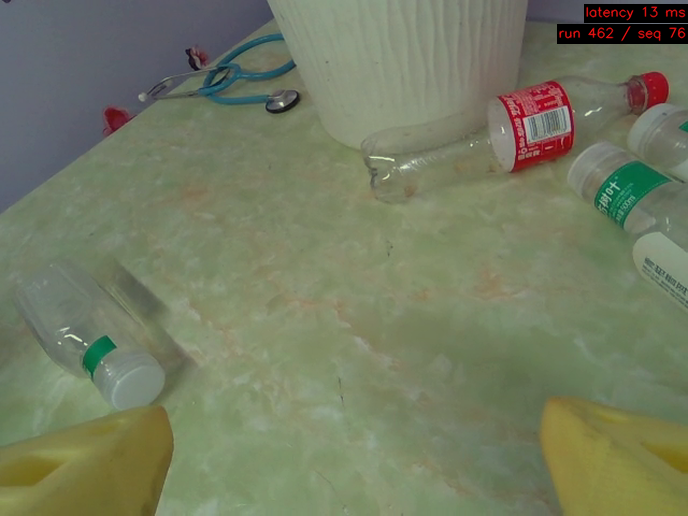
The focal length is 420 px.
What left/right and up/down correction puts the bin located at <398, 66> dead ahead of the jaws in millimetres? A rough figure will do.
In the plane perpendicular to the gripper's axis, the tool must move to align with the bin located at <398, 66> by 39 mm right and 72 mm up.
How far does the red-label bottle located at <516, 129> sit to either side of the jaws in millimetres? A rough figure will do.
The lateral move that lines the hand up with the red-label bottle located at <516, 129> is 128 mm right.
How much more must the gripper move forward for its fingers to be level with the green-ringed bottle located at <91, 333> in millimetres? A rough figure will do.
The green-ringed bottle located at <91, 333> lies ahead of the gripper tips, along the gripper axis, by 186 mm.
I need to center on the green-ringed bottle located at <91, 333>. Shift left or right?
The lateral correction needed for the green-ringed bottle located at <91, 333> is to the left.
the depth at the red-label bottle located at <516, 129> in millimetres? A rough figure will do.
From the lens, the red-label bottle located at <516, 129> is about 320 mm away.
